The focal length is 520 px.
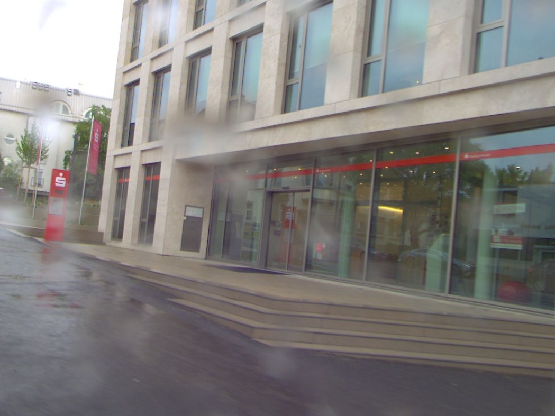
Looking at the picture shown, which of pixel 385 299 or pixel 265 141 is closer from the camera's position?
pixel 385 299

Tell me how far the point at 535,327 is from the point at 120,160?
18406mm

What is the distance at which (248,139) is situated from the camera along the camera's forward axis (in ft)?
52.3

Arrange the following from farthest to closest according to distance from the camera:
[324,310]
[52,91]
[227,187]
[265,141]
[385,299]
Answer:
[52,91], [227,187], [265,141], [385,299], [324,310]

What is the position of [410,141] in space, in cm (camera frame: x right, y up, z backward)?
(300, 148, -1275)

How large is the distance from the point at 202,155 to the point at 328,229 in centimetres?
3462

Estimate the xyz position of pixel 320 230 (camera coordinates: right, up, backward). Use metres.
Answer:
(3.91, -2.01, -50.67)

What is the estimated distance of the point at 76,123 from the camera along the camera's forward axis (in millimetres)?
60432

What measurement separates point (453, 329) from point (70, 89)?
68219 mm

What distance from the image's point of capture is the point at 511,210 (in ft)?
147

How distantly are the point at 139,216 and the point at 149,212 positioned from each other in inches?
28.8

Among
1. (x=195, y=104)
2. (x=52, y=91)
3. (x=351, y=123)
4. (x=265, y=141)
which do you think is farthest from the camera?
(x=52, y=91)

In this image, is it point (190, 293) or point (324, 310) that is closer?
point (324, 310)

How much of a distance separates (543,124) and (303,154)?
264 inches

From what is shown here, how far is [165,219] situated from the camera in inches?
747

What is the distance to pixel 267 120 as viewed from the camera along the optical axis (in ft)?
49.8

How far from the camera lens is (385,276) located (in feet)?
42.1

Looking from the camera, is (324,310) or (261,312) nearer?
(261,312)

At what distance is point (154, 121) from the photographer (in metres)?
21.3

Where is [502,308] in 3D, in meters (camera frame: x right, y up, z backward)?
(4.13, -1.82, -10.54)

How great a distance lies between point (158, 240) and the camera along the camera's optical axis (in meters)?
19.1

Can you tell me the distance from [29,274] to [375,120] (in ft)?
26.8

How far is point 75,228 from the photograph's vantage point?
27206 millimetres
